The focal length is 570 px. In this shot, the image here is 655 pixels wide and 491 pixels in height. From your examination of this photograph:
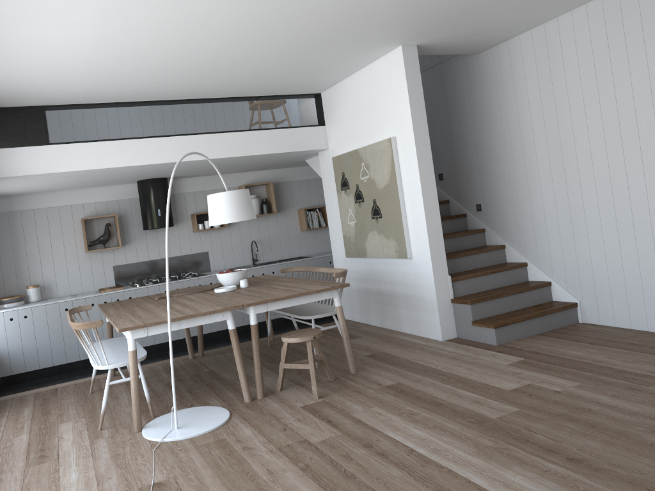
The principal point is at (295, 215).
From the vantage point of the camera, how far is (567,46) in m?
5.12

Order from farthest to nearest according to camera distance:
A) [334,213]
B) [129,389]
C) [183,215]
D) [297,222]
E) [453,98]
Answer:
[297,222]
[183,215]
[334,213]
[453,98]
[129,389]

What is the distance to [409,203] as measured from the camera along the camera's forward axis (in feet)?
18.3

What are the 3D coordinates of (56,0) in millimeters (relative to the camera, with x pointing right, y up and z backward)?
(-1438, 1290, -3402)

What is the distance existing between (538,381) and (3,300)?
6015 millimetres

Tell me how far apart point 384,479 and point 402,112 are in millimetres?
3601

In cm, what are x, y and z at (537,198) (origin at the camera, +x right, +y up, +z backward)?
(242, 17, -564)

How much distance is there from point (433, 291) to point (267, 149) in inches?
101

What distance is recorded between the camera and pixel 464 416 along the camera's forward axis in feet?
11.4

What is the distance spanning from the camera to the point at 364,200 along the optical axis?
6.25 meters

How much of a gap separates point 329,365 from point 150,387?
1.65 metres

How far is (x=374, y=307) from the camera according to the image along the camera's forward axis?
646 cm

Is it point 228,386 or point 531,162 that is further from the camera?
point 531,162

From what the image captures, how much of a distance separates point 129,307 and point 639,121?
4654 mm

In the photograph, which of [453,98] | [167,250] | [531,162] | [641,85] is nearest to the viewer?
[167,250]

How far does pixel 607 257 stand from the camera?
5005 mm

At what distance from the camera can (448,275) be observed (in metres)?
5.43

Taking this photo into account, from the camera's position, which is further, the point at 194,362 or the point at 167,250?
the point at 194,362

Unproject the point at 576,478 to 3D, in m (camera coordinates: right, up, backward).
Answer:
(1.28, -1.20, -2.57)

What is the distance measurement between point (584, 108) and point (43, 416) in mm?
5377

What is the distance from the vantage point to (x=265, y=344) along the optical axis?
6.30m

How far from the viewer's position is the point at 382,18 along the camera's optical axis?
14.9ft

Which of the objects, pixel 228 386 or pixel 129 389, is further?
pixel 129 389
